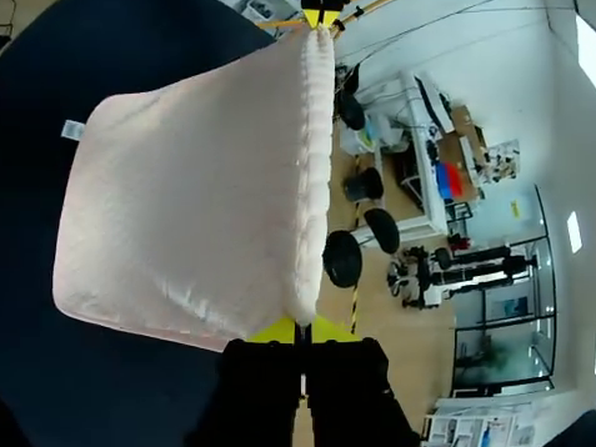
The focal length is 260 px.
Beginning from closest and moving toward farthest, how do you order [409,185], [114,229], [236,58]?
[114,229] → [236,58] → [409,185]

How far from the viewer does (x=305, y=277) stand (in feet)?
0.378

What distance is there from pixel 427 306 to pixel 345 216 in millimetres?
1477

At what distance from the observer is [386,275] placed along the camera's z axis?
2.326 meters

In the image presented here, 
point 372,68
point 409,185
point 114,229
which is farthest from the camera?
point 409,185

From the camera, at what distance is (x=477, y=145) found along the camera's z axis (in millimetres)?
2277

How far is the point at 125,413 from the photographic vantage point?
0.242 m

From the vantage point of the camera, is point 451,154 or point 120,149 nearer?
point 120,149

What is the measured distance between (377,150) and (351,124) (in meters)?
0.757

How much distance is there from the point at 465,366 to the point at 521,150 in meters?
3.499

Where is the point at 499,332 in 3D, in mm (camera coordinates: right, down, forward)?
(3203, 1753, 3022)

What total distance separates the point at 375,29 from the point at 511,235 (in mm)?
3915

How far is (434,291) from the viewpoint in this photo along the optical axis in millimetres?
2384

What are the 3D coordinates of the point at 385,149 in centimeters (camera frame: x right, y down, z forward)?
(89.8, -77.0, 253.8)

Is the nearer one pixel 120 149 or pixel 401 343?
pixel 120 149

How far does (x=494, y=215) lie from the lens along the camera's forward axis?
3.688 metres

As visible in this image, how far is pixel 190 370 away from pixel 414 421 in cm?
326.7

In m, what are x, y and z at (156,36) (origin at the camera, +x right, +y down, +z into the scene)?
(-0.292, -0.381, 0.379)

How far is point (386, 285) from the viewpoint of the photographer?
90.00 inches

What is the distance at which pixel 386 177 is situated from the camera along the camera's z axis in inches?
103.13

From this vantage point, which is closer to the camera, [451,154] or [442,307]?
[451,154]

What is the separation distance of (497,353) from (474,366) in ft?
1.487

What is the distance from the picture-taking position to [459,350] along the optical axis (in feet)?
11.221
